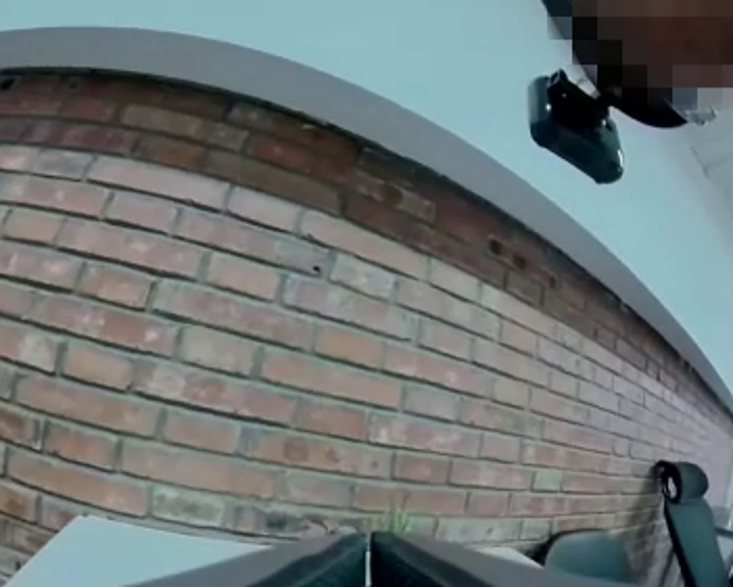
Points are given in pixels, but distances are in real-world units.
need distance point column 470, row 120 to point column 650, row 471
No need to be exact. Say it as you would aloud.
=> One thousand two hundred twelve millimetres
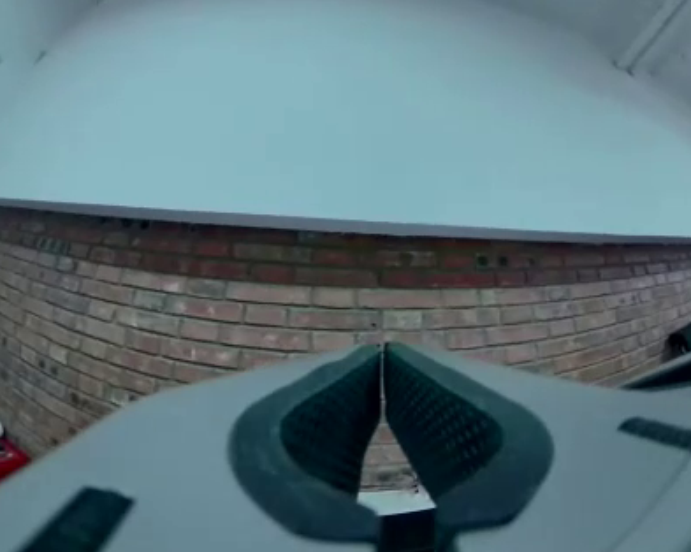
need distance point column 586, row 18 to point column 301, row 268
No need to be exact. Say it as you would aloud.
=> Two thousand four hundred fifty-five millimetres
